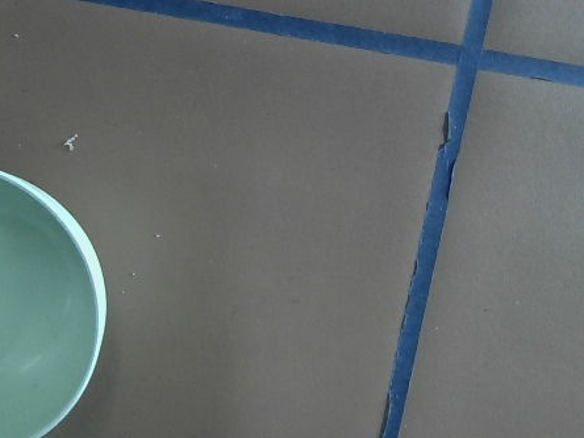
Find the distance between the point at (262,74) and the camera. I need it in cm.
That's 29.9 centimetres.

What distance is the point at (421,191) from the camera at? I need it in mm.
The depth is 308 millimetres.

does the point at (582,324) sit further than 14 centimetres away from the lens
Yes

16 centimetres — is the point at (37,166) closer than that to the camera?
No

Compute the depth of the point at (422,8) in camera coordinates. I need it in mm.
Estimated at 295 millimetres.

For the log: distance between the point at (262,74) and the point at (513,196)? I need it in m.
The distance is about 0.139 metres.

